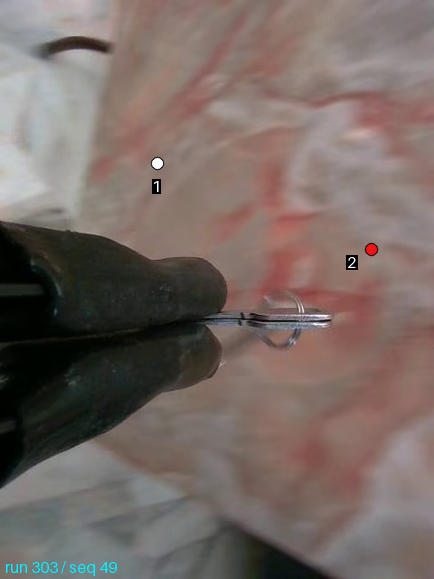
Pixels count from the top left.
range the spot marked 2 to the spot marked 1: 28 centimetres.
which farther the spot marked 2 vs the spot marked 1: The spot marked 1.
